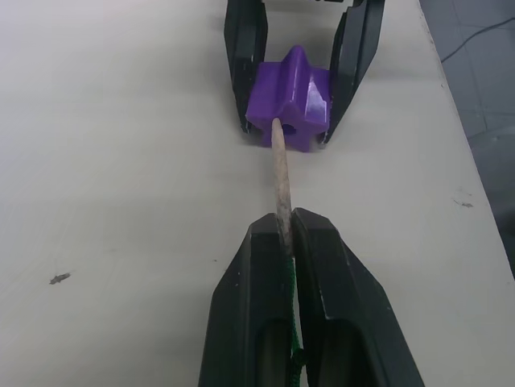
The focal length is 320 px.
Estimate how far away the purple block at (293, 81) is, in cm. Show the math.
Real size ≈ 3.5 cm
Edges: (284, 133), (300, 46)
Size in pixels = √((300 − 284)² + (133 − 46)²) = 88 px
Distance from the camera = focal length × real size ÷ size in pixels = 320 × 3.5 ÷ 88 = 12.7 cm
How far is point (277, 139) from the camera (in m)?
0.122
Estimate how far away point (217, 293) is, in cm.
6.8
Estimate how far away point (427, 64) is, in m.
0.166
